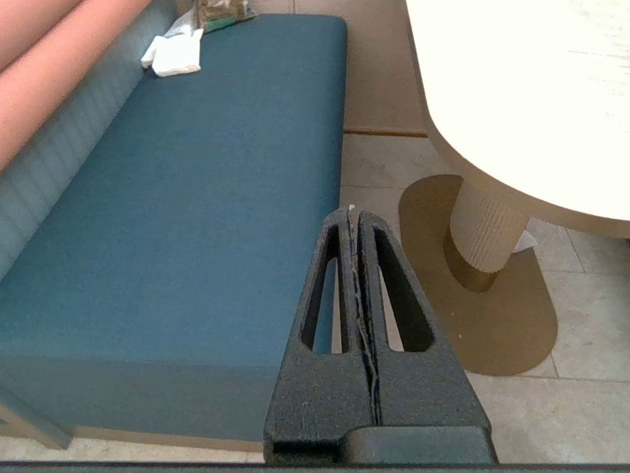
point 215,210 depth from viewpoint: 750 mm.
depth of point 291,47: 1166 mm.
distance from camera to point 524,337: 1087 mm.
point 487,385 camera distance: 1015 mm.
